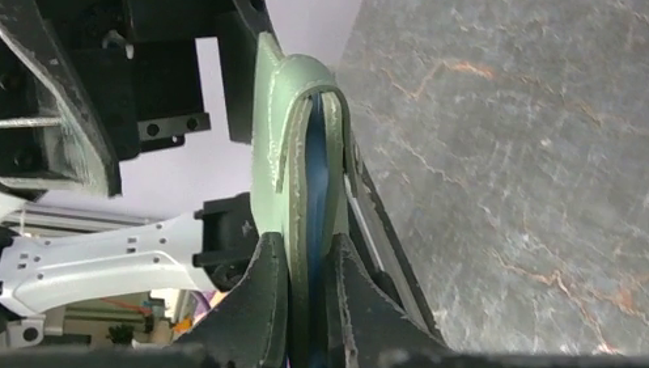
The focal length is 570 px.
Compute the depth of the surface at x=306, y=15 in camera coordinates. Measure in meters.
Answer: Approx. 0.738 m.
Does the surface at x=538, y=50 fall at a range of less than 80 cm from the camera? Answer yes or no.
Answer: Yes.
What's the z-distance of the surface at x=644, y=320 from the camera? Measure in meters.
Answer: Approx. 0.267 m.
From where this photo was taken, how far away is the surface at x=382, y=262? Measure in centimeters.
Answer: Approx. 52.1 cm.
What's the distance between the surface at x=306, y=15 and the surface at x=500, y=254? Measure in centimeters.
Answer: Approx. 47.5 cm.
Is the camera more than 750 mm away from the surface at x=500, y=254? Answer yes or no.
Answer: No.
